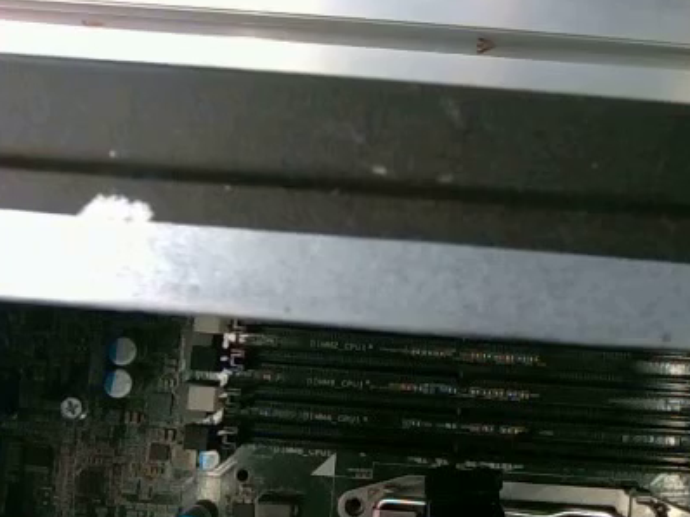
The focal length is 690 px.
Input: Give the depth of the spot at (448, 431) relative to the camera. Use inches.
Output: 7.6
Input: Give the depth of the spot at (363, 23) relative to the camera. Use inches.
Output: 9.1
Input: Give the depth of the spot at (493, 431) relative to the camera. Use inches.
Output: 7.6
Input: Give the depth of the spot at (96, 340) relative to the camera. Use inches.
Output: 8.2
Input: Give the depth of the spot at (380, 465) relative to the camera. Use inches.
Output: 7.7
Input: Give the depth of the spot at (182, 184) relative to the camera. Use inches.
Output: 2.1
